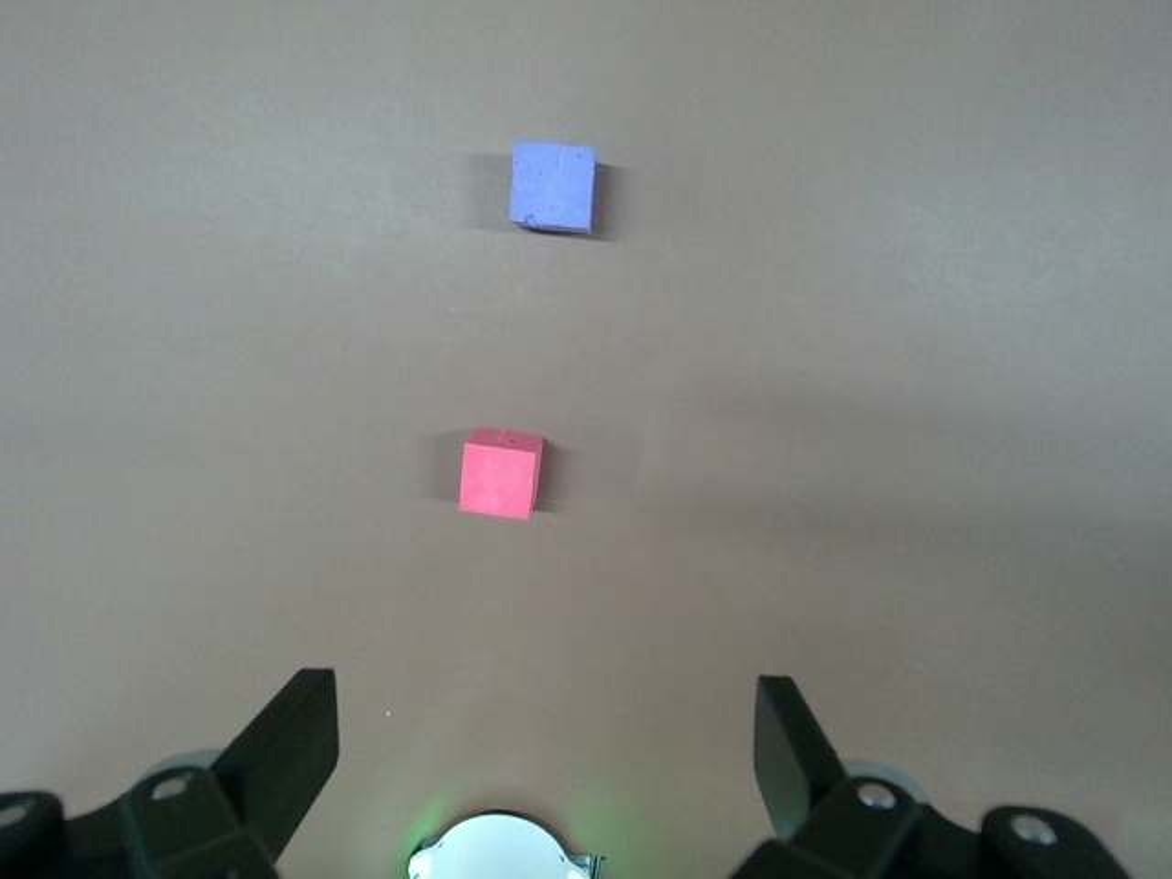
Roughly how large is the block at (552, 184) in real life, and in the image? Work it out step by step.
True span ≈ 6.1 cm
Opposite edges: (550, 229), (555, 145)
Span in pixels = sqrt((555 - 550)^2 + (229 - 145)^2) = 84 px
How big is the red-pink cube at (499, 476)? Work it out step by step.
True span ≈ 7.5 cm
Opposite edges: (494, 515), (506, 430)
Span in pixels = sqrt((506 - 494)^2 + (515 - 430)^2) = 86 px
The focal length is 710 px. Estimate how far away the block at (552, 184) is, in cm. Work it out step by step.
Depth = focal length * true span / span in pixels = 710 * 6.1 / 84 = 51.6 cm
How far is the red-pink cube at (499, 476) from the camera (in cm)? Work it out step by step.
Depth = focal length * true span / span in pixels = 710 * 7.5 / 86 = 61.9 cm
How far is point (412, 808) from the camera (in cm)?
72.6
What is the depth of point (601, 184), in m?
0.588
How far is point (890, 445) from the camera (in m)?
0.631
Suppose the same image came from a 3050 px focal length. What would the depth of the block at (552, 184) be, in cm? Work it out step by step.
Depth = focal length * true span / span in pixels = 3050 * 6.1 / 84 = 221.5 cm
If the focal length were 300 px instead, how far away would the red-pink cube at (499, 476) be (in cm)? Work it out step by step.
Depth = focal length * true span / span in pixels = 300 * 7.5 / 86 = 26.2 cm
